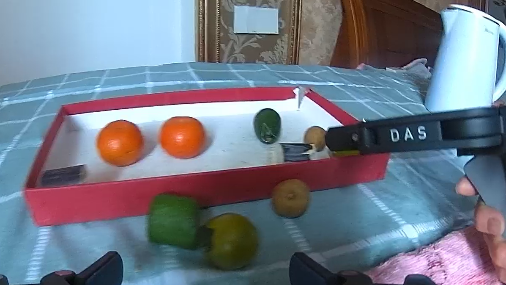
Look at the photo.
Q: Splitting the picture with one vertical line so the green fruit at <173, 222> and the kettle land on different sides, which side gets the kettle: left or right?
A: Right
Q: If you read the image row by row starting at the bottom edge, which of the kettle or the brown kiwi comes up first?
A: The brown kiwi
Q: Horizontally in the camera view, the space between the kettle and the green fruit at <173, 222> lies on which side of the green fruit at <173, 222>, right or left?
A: Right
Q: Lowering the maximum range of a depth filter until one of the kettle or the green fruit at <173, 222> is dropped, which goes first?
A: The kettle
